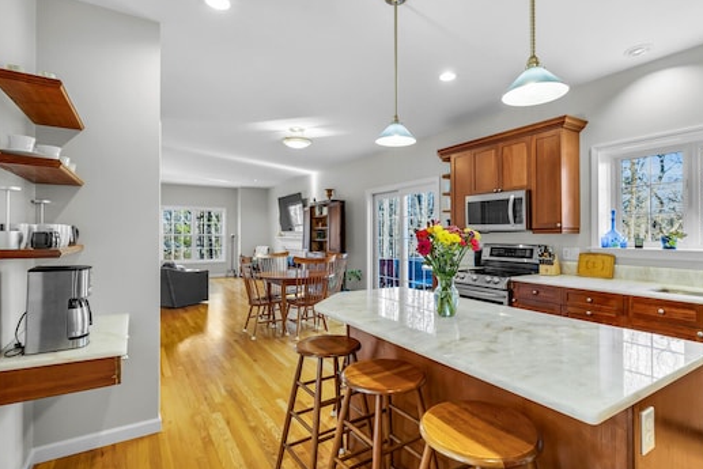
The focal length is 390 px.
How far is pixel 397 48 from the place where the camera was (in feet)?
9.52

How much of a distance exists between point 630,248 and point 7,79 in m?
4.12

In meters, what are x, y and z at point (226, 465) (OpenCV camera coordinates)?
(-0.70, 1.30, 2.24)

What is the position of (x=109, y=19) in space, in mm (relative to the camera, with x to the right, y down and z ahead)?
(-1496, -1338, 2485)

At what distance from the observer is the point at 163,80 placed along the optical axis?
3.62 meters

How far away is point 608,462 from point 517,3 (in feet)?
7.82

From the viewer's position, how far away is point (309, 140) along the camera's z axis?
18.3ft

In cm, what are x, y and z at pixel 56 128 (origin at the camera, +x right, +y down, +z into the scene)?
(-171, -62, 235)

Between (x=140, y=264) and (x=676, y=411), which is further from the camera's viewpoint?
(x=140, y=264)

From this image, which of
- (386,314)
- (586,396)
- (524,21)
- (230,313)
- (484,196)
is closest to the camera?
(586,396)

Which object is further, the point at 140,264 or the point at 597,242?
the point at 597,242

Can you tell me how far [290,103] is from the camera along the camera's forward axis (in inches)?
164

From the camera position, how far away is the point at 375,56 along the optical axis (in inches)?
120

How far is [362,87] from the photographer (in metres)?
3.69

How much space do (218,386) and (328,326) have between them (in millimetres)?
2100

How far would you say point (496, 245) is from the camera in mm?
4193

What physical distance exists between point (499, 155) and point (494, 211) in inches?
22.1

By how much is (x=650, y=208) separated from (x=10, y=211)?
4.28 metres

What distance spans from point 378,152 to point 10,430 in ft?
17.5

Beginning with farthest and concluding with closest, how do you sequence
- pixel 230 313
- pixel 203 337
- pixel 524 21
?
1. pixel 230 313
2. pixel 203 337
3. pixel 524 21

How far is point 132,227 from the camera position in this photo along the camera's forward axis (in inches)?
100

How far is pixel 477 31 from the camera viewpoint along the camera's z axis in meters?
2.61

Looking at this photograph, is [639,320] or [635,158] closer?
[639,320]
